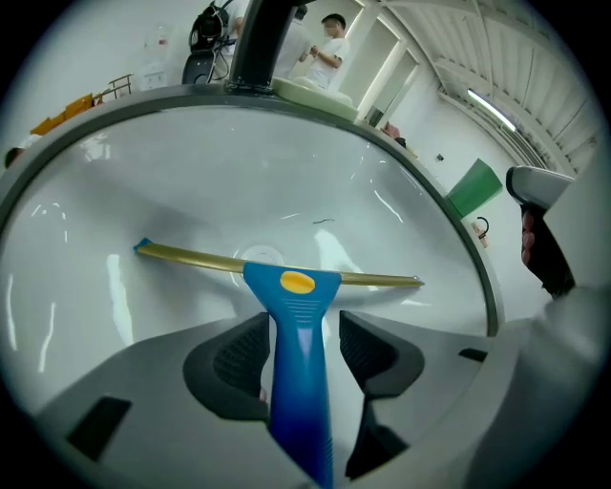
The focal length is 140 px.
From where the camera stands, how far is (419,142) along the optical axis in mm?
3589

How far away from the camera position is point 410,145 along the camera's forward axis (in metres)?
3.814

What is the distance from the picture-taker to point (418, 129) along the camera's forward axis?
11.118 feet

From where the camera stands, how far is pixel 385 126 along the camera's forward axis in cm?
314.7

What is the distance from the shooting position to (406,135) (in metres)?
3.570
